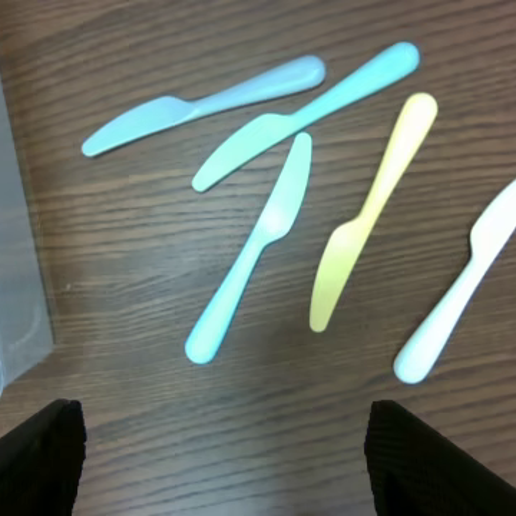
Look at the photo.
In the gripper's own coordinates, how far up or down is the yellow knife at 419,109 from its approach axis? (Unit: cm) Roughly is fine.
up by 3 cm

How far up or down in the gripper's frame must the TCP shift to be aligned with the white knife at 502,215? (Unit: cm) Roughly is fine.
down by 3 cm

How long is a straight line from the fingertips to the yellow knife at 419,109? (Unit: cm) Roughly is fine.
28 cm

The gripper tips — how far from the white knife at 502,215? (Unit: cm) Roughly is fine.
29 cm

